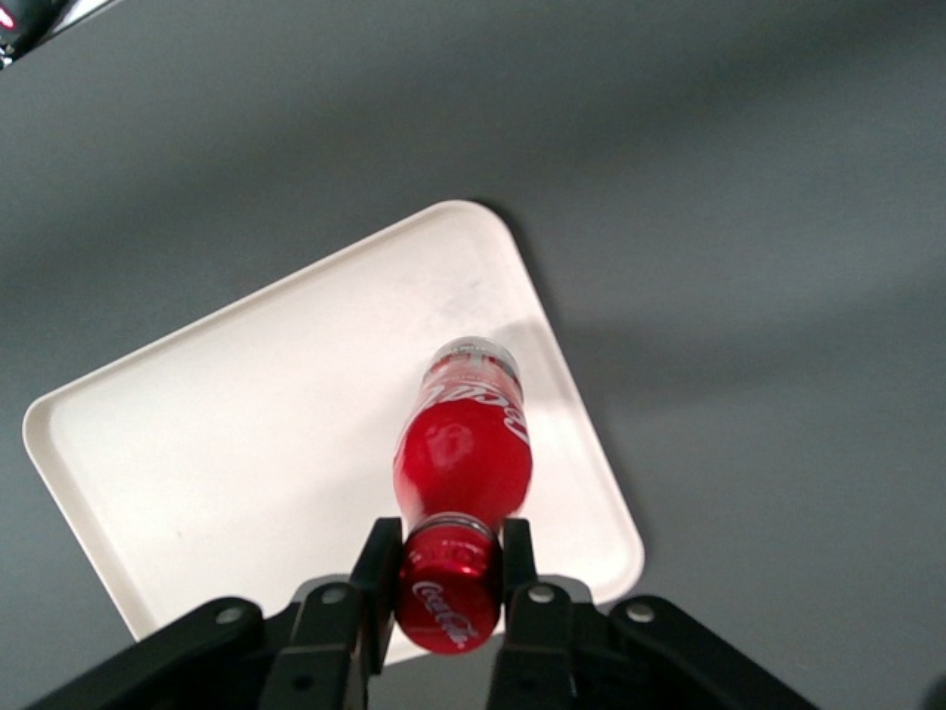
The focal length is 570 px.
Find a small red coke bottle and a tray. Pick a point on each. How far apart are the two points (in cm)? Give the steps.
Small red coke bottle: pixel (464, 454), depth ≈ 17.7 cm
Tray: pixel (215, 465), depth ≈ 38.1 cm
Offset in the image plane ≈ 17.8 cm
Depth offset = 38.1 - 17.7 = 20.4 cm
Straight-line distance = √(offset in the image plane² + depth offset²) = √(17.8² + 20.4²) = 27.1 cm
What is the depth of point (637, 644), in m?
0.095
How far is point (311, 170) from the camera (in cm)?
33.4
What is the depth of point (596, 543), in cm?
35.5
